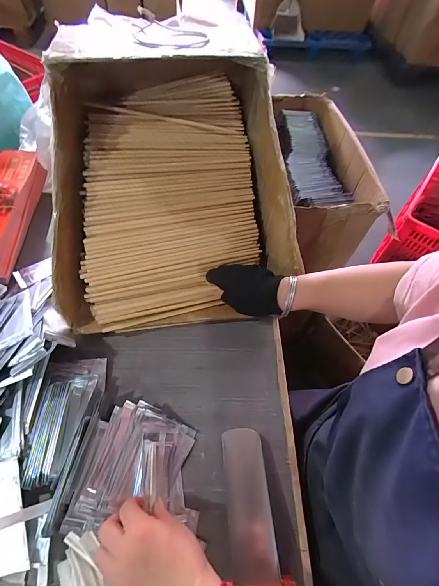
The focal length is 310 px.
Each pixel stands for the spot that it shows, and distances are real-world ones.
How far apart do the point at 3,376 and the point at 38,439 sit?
0.310ft

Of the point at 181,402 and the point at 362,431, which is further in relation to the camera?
the point at 181,402

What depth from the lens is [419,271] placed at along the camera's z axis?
14.86 inches

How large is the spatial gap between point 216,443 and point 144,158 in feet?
1.615

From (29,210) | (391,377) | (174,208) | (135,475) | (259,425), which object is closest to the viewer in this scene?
(391,377)

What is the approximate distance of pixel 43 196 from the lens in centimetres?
71.3

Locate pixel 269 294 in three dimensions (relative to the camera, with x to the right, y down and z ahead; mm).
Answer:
(73, 2, 448)

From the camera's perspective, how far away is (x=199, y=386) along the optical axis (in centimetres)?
48.9

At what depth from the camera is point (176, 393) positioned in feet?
1.575

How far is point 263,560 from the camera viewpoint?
2.164 ft

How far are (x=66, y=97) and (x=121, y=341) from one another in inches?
17.14

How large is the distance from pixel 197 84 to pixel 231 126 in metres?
0.116

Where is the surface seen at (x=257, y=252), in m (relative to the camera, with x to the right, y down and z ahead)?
(0.068, -0.073, 0.559)

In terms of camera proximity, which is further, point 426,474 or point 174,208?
point 174,208

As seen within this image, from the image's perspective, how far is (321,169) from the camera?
87.2cm

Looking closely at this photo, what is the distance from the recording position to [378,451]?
26.6cm

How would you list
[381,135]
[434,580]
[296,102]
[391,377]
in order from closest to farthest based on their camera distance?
[434,580], [391,377], [296,102], [381,135]

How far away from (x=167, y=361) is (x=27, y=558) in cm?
28.0

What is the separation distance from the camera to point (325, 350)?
1.069m

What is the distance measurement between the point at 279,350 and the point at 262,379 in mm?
59

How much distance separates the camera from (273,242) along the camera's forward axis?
552mm

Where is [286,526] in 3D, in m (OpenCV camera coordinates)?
(0.088, 0.304, 0.402)

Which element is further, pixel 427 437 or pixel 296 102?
pixel 296 102
